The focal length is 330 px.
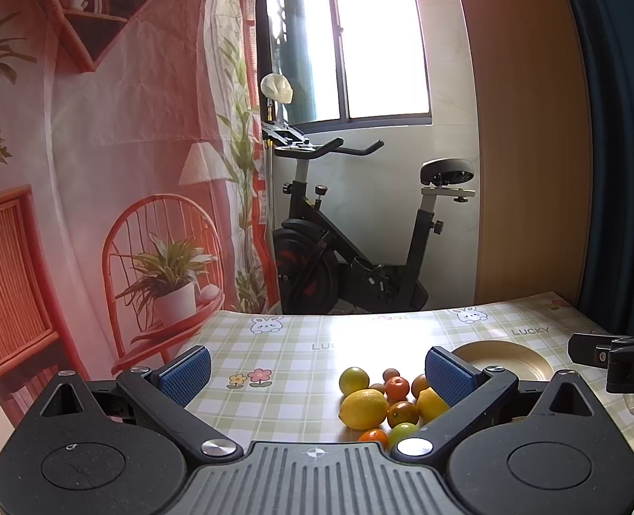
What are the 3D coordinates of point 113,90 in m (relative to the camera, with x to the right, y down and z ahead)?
(-0.482, -0.404, 0.615)

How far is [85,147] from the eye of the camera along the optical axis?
0.564 meters

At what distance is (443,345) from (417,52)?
152.5 centimetres

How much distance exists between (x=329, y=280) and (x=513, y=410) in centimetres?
143.7

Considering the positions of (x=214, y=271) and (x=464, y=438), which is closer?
(x=464, y=438)

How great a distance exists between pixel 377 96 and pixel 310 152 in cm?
74.8

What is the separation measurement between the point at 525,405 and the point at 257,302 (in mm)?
1304

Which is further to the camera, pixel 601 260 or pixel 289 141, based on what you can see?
pixel 289 141

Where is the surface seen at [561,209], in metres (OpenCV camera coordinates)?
(0.627, -0.130, 0.681)

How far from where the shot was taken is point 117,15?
21.90 inches

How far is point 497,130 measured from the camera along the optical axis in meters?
0.723

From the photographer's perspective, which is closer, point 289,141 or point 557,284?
point 557,284

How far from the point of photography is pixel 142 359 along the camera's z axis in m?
0.718

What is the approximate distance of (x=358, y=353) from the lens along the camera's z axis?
60.5 centimetres

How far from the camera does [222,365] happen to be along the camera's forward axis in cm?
59.5

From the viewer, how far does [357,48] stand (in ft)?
5.145

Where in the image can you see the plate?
[501,360]

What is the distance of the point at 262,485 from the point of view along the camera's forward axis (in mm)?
49
